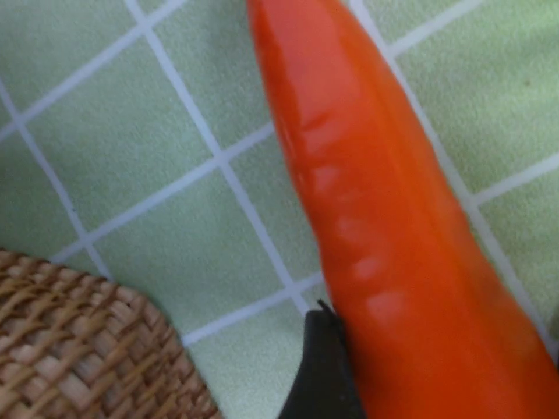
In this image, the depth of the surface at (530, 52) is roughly 11.7 cm.
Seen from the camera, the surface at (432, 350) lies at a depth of 10.2 cm.
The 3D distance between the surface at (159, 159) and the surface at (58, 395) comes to 6.1 cm.
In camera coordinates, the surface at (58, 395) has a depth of 10.4 cm.
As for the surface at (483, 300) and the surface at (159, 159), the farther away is the surface at (159, 159).
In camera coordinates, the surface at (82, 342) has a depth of 11.6 cm.
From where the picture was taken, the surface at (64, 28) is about 13.4 cm away.
